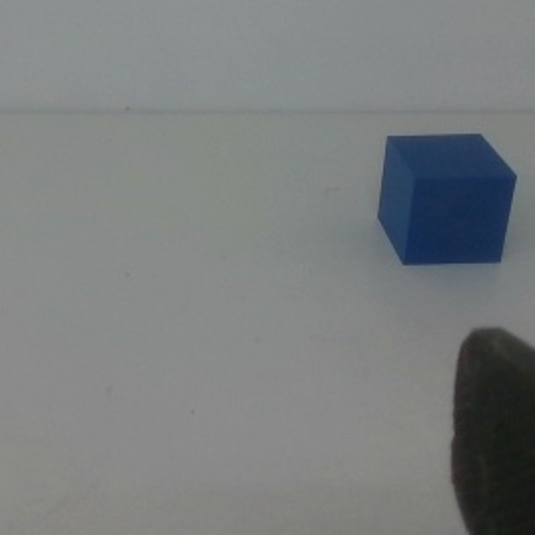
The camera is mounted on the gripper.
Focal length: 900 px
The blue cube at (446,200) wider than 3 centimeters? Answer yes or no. yes
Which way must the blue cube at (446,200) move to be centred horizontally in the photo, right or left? left
